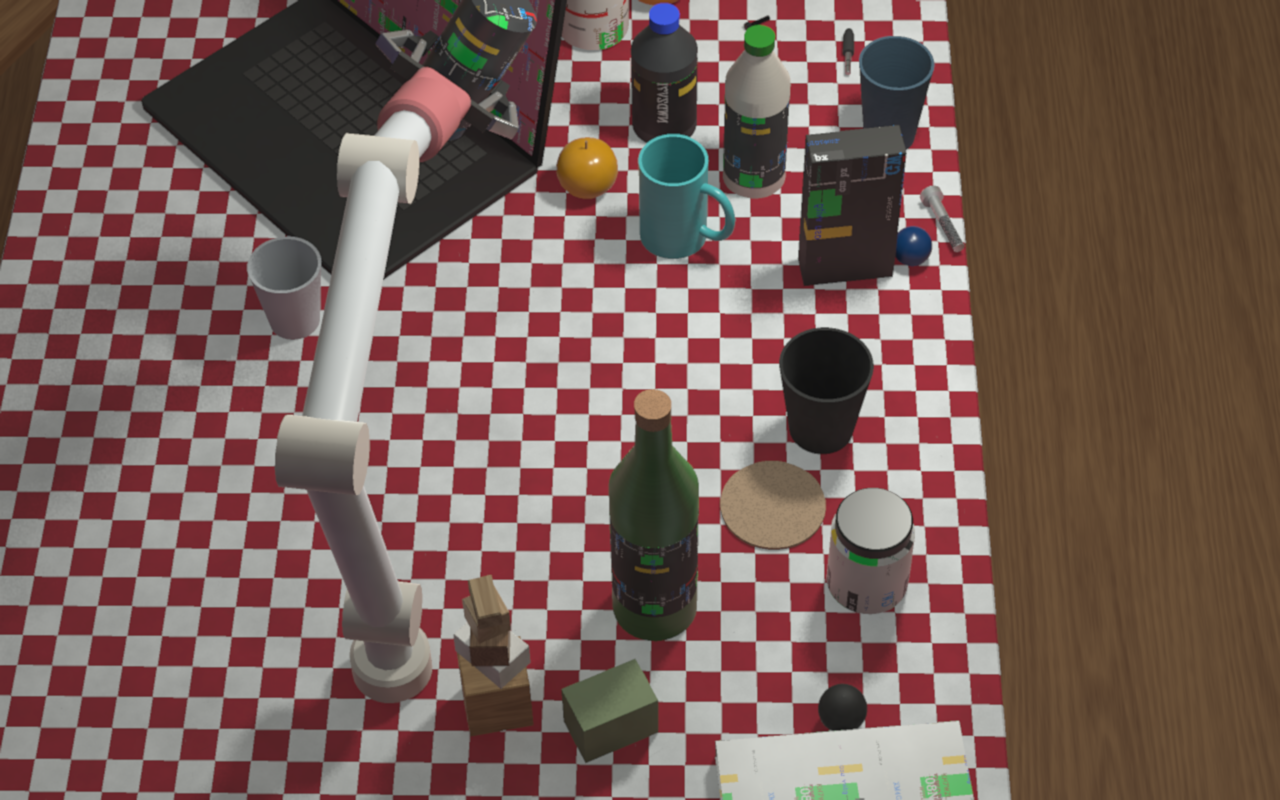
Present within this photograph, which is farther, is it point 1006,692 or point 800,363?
point 1006,692

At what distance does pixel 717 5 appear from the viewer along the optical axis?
2696mm

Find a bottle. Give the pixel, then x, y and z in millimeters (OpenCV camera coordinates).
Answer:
[756, 118], at (114, -275, 2435)

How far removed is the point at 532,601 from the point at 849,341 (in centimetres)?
37.7

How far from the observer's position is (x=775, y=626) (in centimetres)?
222.5

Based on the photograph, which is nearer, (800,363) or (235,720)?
(235,720)

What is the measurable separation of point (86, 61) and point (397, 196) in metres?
0.744

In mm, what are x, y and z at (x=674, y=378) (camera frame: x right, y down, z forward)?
(33, -21, 2392)

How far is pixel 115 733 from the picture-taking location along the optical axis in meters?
2.166

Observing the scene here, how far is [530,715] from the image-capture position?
2.151 metres

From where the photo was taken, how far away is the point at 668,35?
97.38 inches

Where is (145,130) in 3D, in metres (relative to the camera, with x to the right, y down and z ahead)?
(-0.514, -0.280, 2.593)

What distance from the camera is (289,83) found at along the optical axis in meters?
2.614

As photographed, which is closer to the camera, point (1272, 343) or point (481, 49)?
point (481, 49)

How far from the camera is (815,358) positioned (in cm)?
232.5

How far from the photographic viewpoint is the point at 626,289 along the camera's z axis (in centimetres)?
245.9

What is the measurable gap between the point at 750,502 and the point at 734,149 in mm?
389

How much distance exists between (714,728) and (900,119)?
0.695 meters

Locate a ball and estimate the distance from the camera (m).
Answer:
[913, 246], 2.443 m
